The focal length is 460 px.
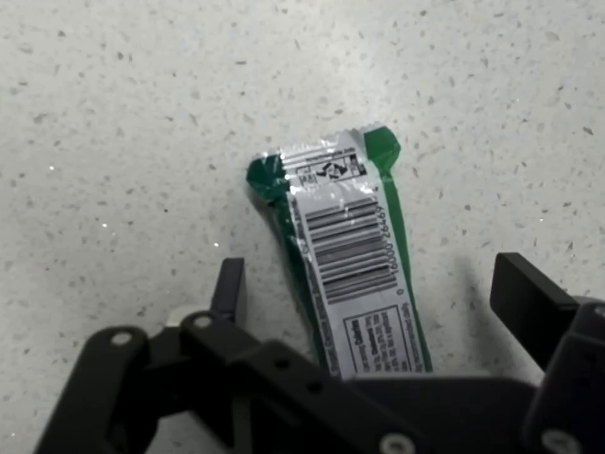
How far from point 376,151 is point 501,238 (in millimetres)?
66

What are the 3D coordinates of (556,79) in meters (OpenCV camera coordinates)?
(0.095, -0.055, 0.178)

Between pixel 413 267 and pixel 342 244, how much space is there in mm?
42

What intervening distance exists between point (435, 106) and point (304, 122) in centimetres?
4.9

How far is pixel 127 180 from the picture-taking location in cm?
16.7

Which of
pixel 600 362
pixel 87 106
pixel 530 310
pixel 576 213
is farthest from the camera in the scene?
pixel 576 213

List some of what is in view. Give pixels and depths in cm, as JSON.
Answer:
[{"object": "candy bar", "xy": [348, 252], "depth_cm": 15.2}]

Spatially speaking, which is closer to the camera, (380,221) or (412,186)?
(380,221)

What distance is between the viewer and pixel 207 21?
0.536 ft

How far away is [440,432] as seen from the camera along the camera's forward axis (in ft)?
0.28

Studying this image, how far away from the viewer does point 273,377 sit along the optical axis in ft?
0.29

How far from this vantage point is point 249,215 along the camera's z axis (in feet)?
0.56

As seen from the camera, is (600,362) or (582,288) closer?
(600,362)

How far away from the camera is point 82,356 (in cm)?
10.0

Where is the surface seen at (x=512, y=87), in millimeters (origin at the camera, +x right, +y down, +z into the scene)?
(78, -52, 176)

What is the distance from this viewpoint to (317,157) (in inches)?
6.00

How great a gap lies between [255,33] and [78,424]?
0.14 m

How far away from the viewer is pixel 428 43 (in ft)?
0.56
